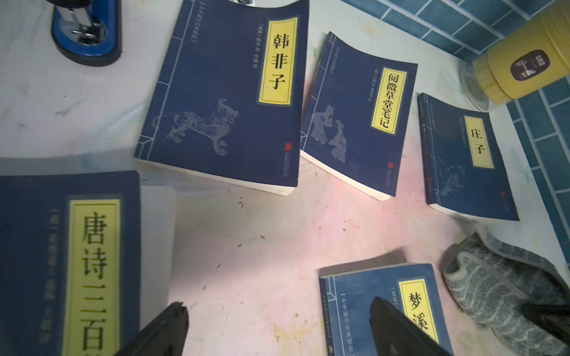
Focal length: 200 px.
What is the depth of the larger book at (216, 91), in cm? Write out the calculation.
True size ≈ 12.7 cm
Opposite edges: (155, 88), (302, 97)
Size in pixels = √((302 - 155)² + (97 - 88)²) = 147 px
Distance = focal length · true size / size in pixels = 200 · 12.7 / 147 = 17.3 cm
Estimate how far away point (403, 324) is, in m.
0.072
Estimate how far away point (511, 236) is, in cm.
35.1
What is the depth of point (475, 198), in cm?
29.0
